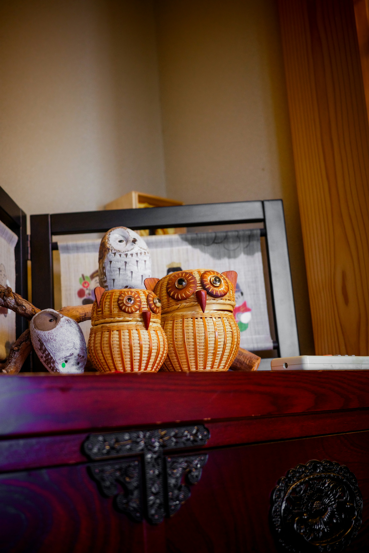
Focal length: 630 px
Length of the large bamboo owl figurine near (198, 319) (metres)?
Probably 0.133 metres.
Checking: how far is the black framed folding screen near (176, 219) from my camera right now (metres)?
1.178 metres or so.
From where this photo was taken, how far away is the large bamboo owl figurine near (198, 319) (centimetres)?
Its depth is about 82.4 centimetres.
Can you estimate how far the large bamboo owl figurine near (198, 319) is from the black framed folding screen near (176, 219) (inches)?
I get 15.4 inches.
